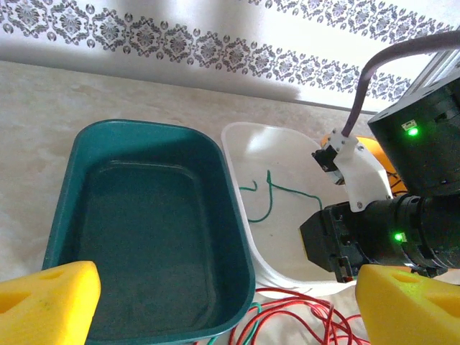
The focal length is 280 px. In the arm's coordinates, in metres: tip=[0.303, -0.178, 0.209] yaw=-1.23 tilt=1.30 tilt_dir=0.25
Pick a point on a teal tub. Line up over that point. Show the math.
Teal tub: at (233, 209)
Going straight down, the gripper lands: below the picture
Gap right in the picture: about 0.048 m
Gap up in the picture: about 0.145 m
Picture right, in the arm's axes = (cos(yaw), sin(yaw)) = (cos(-1.23), sin(-1.23)) = (0.334, -0.942)
Picture up, in the arm's axes = (-sin(yaw), cos(yaw)) = (0.942, 0.334)
Move = gap right * picture right + gap up * picture up = 0.048 * (0.334, -0.942) + 0.145 * (0.942, 0.334) = (0.153, 0.003) m
Goal = tip + move = (0.303, -0.178) + (0.153, 0.003) = (0.456, -0.175) m
Distance to move = sqrt(0.153^2 + 0.003^2) = 0.153 m
Lined up before the move (within 0.02 m)? 0.153 >= 0.02, so no
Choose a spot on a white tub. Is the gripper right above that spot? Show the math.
White tub: at (280, 143)
Going straight down, the gripper lands: below the picture
Gap right in the picture: about 0.134 m
Gap up in the picture: about 0.318 m
Picture right, in the arm's axes = (cos(yaw), sin(yaw)) = (cos(-1.23), sin(-1.23)) = (0.334, -0.942)
Picture up, in the arm's axes = (-sin(yaw), cos(yaw)) = (0.942, 0.334)
Move = gap right * picture right + gap up * picture up = 0.134 * (0.334, -0.942) + 0.318 * (0.942, 0.334) = (0.344, -0.020) m
Goal = tip + move = (0.303, -0.178) + (0.344, -0.020) = (0.647, -0.198) m
Distance to move = sqrt(0.344^2 + (-0.020)^2) = 0.345 m
Lined up (within 0.02 m)? 0.345 >= 0.02, so no
